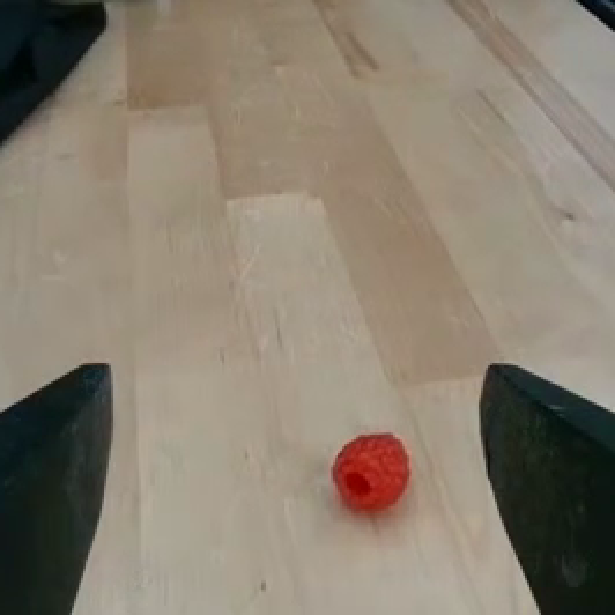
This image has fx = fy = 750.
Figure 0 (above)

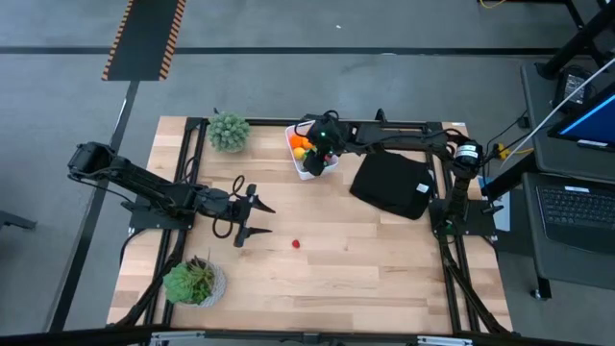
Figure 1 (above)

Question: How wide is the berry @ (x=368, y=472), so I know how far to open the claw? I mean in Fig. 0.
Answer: 0.023 m

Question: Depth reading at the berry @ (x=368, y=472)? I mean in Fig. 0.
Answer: 0.231 m

